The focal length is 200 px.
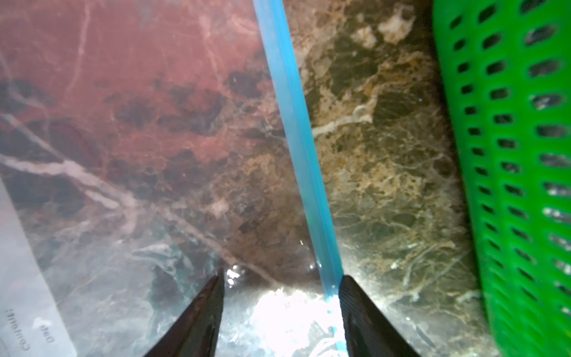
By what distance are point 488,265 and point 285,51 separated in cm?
12.2

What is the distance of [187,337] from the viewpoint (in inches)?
2.46

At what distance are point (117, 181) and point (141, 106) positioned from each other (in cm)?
3.4

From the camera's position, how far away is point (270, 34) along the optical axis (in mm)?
85

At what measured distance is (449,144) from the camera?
93mm

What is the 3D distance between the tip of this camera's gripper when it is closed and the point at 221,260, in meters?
0.03

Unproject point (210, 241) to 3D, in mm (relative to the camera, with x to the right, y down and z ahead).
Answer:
(-33, 30, 95)

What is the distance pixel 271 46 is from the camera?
0.281ft

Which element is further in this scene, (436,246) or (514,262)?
(436,246)

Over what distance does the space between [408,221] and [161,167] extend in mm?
118

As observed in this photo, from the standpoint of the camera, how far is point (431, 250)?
0.10m

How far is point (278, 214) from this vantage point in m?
0.09

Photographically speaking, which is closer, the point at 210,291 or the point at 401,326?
the point at 210,291

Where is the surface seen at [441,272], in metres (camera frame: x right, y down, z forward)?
(0.081, 0.047, 0.101)

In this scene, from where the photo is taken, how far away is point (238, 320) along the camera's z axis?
10.0cm

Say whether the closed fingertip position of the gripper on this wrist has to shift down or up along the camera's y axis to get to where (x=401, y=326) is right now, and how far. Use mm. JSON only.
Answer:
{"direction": "down", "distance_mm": 24}

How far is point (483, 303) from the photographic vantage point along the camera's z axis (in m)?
0.10

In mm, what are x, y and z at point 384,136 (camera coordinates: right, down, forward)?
(48, -15, 92)

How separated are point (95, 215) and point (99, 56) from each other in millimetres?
65

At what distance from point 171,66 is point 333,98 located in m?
0.07

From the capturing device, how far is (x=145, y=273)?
0.313 feet

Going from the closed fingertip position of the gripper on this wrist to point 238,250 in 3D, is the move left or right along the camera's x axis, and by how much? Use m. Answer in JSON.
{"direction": "left", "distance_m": 0.020}

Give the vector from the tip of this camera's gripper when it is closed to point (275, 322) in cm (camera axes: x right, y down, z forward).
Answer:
(-0.2, 2.0, 0.5)

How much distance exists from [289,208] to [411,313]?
0.269 feet
